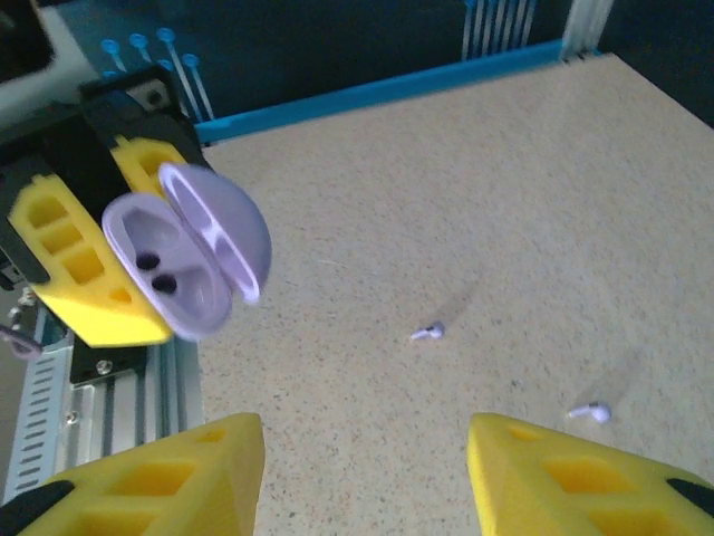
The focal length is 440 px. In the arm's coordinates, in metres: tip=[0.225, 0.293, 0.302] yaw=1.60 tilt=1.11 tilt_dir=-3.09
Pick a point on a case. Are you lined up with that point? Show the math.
Case: at (184, 251)
Going straight down, the gripper lands: below the image
Offset right in the image ~ -0.055 m
Offset up in the image ~ 0.057 m
Image right, in the arm's axes = (cos(yaw), sin(yaw)) = (cos(1.60), sin(1.60)) = (-0.029, 1.000)
Image up, in the arm's axes = (-sin(yaw), cos(yaw)) = (-1.000, -0.029)
Move = offset right * image right + offset up * image up = -0.055 * (-0.029, 1.000) + 0.057 * (-1.000, -0.029) = (-0.055, -0.057) m
Target = tip + move = (0.225, 0.293) + (-0.055, -0.057) = (0.170, 0.236) m
Length of the move = sqrt((-0.055)**2 + (-0.057)**2) = 0.079 m
Lined up (within 0.02 m)? 0.079 >= 0.02, so no
